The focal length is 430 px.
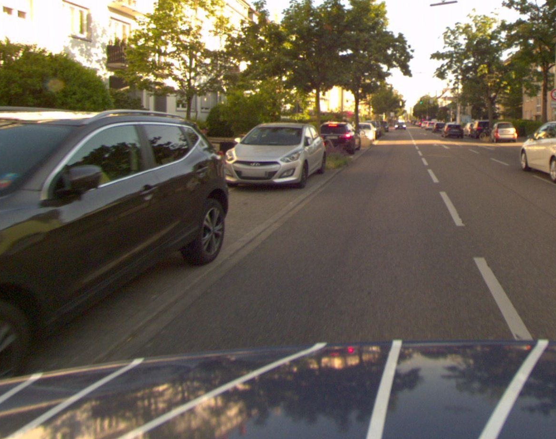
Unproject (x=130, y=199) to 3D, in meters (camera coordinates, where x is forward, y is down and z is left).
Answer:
(3.85, -0.20, 1.08)

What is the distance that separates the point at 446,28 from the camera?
32.0m

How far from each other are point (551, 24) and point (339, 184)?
1570 cm

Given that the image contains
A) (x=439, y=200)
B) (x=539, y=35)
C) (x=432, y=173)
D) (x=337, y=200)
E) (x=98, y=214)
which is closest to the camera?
(x=98, y=214)

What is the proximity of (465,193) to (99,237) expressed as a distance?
24.9 ft

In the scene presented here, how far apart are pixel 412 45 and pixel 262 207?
20100 mm

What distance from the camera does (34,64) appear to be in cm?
1421

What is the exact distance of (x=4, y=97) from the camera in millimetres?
12971

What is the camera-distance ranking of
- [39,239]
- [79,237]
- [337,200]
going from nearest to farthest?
[39,239] → [79,237] → [337,200]

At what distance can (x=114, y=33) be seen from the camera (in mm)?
23997

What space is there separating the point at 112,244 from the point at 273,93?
97.4 ft

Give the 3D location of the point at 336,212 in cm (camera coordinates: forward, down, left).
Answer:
(809, -11, -112)

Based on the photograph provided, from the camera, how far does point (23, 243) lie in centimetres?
295

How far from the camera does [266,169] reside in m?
9.35

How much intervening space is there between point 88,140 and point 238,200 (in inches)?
235

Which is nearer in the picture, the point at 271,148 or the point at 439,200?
the point at 439,200

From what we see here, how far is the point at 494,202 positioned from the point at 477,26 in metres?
29.4

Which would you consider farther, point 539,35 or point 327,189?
point 539,35

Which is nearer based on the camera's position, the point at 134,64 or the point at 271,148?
the point at 271,148

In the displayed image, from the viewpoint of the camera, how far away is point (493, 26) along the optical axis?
29.1 metres

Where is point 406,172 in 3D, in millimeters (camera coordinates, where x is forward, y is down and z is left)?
(13119, -1360, -4018)

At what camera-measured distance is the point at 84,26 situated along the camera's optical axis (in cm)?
2165

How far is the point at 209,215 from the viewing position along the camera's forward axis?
5331 millimetres
